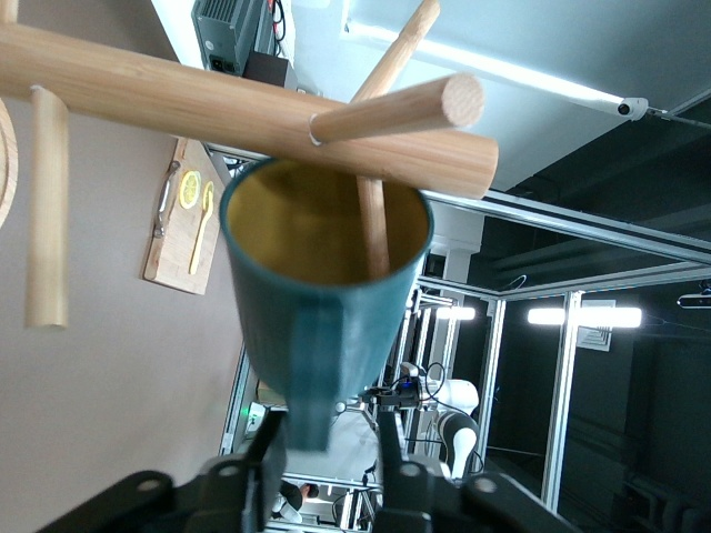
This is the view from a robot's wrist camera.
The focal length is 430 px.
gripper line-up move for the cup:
0.1 cm left / 5.2 cm up
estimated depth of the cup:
12.0 cm
